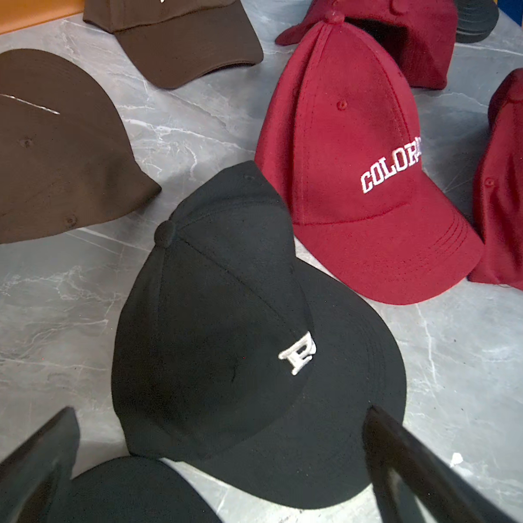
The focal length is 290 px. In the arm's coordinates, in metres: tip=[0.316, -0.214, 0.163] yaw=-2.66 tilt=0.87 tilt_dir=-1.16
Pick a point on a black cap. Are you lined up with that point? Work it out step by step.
Black cap: pixel (257, 358)
Where the gripper would land if lowered vertically: (212, 407)
Gap right in the picture ≈ 0.025 m
Gap up in the picture ≈ 0.024 m
Picture right, in the arm's axes = (cos(yaw), sin(yaw)) = (cos(-2.66), sin(-2.66)) = (-0.886, -0.463)
Picture up, in the arm's axes = (-sin(yaw), cos(yaw)) = (0.463, -0.886)
Move = gap right × picture right + gap up × picture up = 0.025 × (-0.886, -0.463) + 0.024 × (0.463, -0.886) = (-0.011, -0.033) m
New position = tip + move = (0.316, -0.214) + (-0.011, -0.033) = (0.305, -0.247) m
Length of the move = √((-0.011)² + (-0.033)²) = 0.035 m
Lined up (within 0.02 m)? 0.035 ≥ 0.02, so no
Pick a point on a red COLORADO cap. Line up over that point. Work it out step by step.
Red COLORADO cap: pixel (379, 225)
Where the gripper would land if lowered vertically: (212, 407)
Gap right in the picture ≈ 0.147 m
Gap up in the picture ≈ 0.132 m
Picture right, in the arm's axes = (cos(yaw), sin(yaw)) = (cos(-2.66), sin(-2.66)) = (-0.886, -0.463)
Picture up, in the arm's axes = (-sin(yaw), cos(yaw)) = (0.463, -0.886)
Move = gap right × picture right + gap up × picture up = 0.147 × (-0.886, -0.463) + 0.132 × (0.463, -0.886) = (-0.069, -0.185) m
New position = tip + move = (0.316, -0.214) + (-0.069, -0.185) = (0.247, -0.399) m
Length of the move = √((-0.069)² + (-0.185)²) = 0.197 m
Lined up already (within 0.02 m)? 0.197 ≥ 0.02, so no
